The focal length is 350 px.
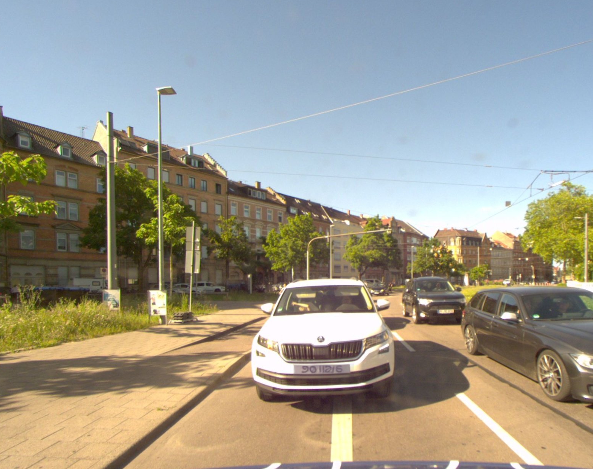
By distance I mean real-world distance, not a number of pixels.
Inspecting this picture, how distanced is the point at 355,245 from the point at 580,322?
56369mm

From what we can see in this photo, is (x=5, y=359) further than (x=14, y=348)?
No

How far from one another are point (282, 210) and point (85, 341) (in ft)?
193

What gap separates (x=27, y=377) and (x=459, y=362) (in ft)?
26.0

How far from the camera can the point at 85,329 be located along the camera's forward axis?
35.2ft

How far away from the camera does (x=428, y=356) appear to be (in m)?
7.11

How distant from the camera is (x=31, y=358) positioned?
7770 millimetres

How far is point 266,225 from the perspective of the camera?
6470 cm

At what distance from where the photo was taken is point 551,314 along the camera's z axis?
5.46 metres

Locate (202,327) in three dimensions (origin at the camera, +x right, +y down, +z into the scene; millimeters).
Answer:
(-3399, 3493, 13051)

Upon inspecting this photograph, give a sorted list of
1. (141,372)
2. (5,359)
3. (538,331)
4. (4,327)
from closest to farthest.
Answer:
(538,331) → (141,372) → (5,359) → (4,327)

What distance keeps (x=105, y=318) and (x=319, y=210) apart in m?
69.6

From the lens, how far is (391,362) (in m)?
3.99

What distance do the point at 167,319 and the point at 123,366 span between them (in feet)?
24.7

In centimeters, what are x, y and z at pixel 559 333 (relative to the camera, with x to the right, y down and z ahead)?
(355, 130, 410)

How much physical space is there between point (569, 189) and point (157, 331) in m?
67.0

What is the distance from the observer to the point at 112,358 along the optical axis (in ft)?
25.7

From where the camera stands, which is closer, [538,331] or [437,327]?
[538,331]

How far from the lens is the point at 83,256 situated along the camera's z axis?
44329 millimetres

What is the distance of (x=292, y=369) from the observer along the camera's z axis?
377 cm

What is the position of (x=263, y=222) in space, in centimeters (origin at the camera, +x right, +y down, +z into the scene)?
(-524, -179, 6409)

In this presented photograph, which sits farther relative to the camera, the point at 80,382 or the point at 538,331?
the point at 80,382

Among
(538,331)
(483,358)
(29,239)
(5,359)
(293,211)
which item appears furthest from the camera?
(293,211)
